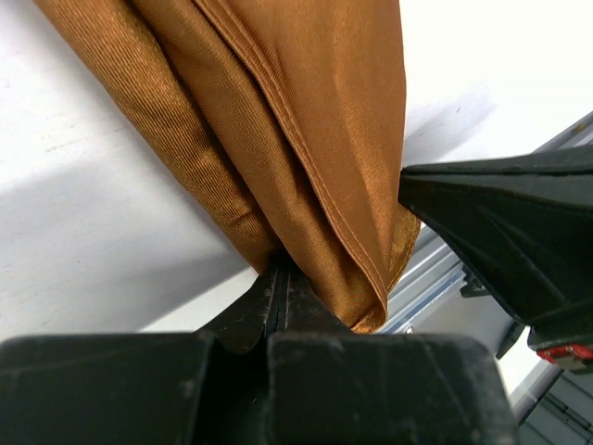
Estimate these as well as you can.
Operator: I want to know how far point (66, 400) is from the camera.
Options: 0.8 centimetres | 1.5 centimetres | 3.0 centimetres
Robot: 3.0 centimetres
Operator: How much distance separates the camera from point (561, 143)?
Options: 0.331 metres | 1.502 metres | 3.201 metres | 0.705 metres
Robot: 0.331 metres
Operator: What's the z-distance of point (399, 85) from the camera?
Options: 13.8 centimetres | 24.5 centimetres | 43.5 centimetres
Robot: 13.8 centimetres
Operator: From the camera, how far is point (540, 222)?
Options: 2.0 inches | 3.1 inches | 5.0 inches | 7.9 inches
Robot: 5.0 inches
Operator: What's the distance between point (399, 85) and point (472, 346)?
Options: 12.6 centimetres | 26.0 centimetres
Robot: 12.6 centimetres
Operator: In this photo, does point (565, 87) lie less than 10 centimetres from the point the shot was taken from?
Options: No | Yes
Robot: No
